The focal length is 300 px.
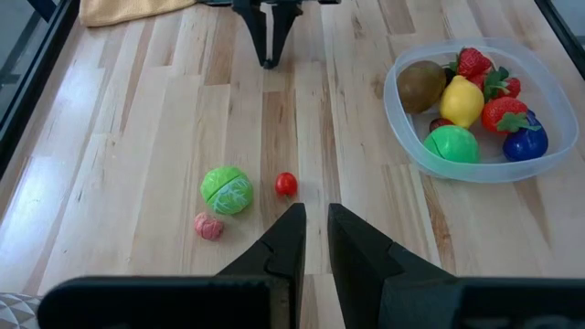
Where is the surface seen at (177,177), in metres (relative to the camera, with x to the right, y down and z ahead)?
(-0.131, 0.012, 0.331)

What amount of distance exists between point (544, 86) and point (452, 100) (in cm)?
14.2

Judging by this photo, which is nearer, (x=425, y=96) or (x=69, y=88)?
(x=425, y=96)

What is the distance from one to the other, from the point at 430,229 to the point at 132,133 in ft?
1.16

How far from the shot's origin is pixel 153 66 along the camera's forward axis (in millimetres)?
414

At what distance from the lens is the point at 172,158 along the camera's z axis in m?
0.34

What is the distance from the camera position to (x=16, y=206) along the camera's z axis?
12.94 inches

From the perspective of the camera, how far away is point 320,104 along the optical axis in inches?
14.29

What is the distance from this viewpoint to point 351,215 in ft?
0.32

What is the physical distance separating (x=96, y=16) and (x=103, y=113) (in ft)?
0.65

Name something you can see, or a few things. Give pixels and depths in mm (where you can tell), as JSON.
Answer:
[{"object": "green leafy ball", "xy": [226, 190], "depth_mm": 279}, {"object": "red berry", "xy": [286, 184], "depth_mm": 301}, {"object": "clear tupperware", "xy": [558, 100]}]

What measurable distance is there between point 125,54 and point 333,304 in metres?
0.44

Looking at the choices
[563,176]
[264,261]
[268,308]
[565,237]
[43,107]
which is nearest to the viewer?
[268,308]

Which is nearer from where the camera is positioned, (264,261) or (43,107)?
(264,261)

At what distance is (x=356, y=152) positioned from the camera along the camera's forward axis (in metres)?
0.33

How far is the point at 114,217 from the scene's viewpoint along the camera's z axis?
12.36 inches

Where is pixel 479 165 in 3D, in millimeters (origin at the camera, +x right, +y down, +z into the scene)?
(166, -1, 265)

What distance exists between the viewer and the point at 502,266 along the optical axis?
26.6 cm
